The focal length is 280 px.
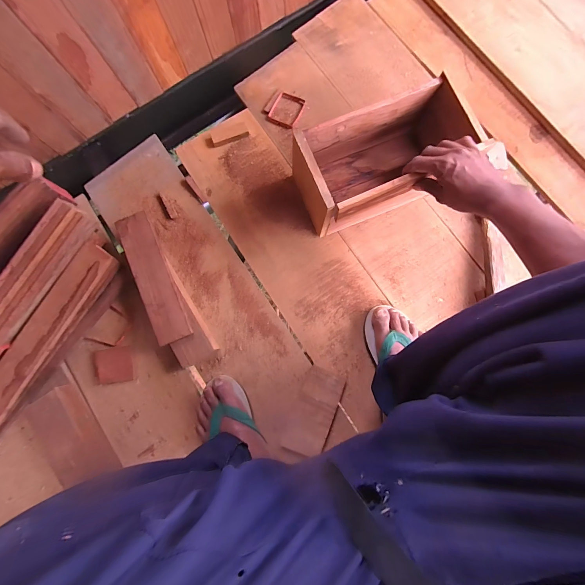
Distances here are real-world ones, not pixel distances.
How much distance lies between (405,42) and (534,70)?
279 millimetres

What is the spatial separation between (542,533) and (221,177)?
2.182 feet

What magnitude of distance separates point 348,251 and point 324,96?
0.352 meters

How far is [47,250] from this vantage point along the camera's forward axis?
1.591 ft

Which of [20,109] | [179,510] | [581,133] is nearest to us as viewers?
[179,510]

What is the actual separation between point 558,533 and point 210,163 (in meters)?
0.703

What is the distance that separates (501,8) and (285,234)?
0.695 metres

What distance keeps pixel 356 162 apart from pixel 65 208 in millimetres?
557

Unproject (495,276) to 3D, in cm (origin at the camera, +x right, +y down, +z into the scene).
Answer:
(38.8, -3.1, 53.8)

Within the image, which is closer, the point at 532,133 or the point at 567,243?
the point at 567,243

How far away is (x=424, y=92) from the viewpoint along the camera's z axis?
48.2 cm

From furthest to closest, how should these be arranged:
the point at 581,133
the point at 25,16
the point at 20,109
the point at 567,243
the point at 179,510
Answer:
the point at 581,133 > the point at 20,109 > the point at 25,16 > the point at 567,243 > the point at 179,510

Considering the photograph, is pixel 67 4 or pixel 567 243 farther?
pixel 67 4

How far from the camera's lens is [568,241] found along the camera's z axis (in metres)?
0.316

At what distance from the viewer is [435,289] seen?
56.5 centimetres

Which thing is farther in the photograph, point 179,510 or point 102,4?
point 102,4

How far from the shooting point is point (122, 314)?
570 mm

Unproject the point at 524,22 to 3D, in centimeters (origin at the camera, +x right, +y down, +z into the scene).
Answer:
(50.8, -59.2, 61.4)

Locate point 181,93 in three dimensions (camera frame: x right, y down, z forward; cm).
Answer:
(-30.7, -55.1, 77.9)

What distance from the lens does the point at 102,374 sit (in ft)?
1.750

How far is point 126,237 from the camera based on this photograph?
53.7 cm

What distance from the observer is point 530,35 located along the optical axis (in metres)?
0.610

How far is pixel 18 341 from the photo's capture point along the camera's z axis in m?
0.511
